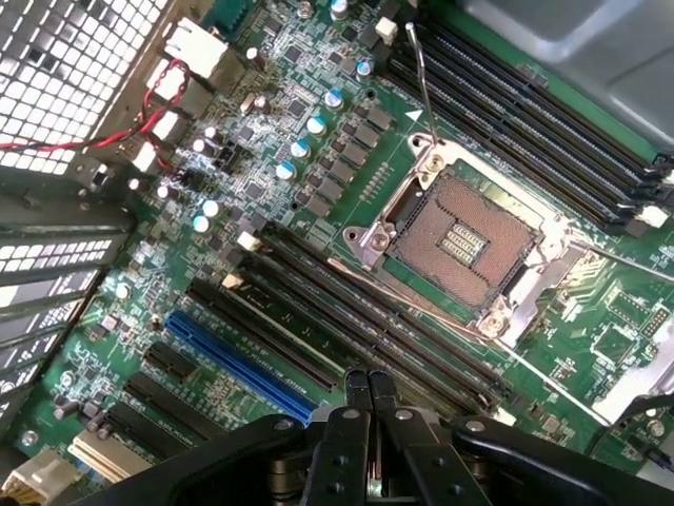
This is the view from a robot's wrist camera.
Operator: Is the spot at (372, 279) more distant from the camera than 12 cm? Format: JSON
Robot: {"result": true}
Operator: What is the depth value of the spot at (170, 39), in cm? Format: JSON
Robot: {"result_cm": 17.7}
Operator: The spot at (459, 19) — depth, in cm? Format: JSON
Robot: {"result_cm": 19.8}
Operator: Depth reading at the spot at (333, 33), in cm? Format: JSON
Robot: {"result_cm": 20.2}
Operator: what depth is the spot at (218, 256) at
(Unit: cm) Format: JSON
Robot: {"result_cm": 21.4}
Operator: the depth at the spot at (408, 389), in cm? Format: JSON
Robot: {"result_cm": 21.0}
